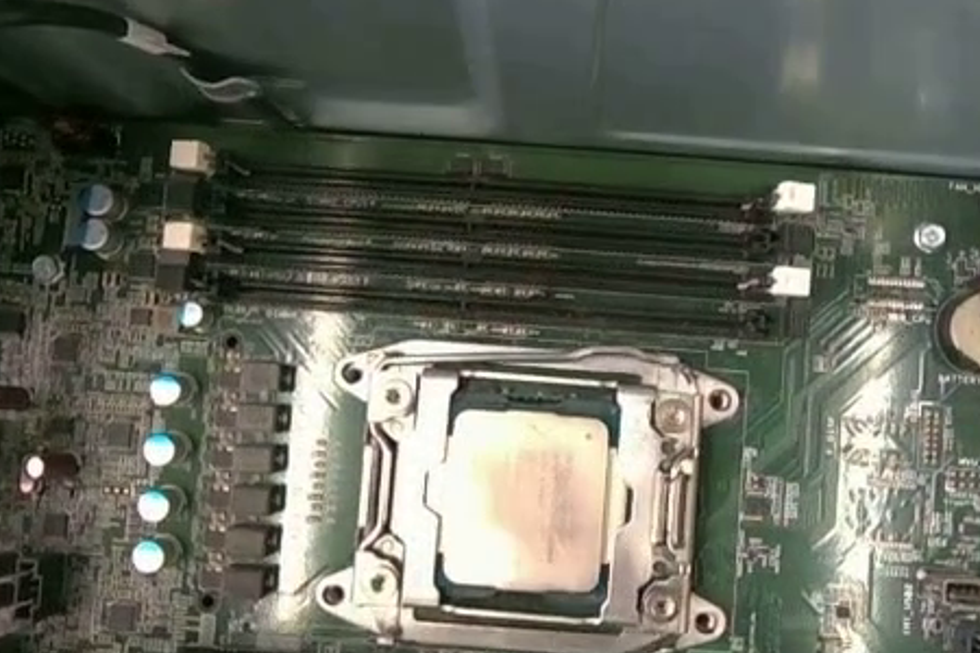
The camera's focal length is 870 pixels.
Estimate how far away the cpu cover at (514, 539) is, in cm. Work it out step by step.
Physical size ≈ 7.5 cm
Edge pixels: (506, 649), (529, 349)
Size in the image = √((529 − 506)² + (649 − 349)²) = 301 px
Distance from the camera = focal length × physical size ÷ size in the image = 870 × 7.5 ÷ 301 = 21.7 cm
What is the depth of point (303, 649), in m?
0.216
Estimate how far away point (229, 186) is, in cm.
21.8
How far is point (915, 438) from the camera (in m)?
0.220
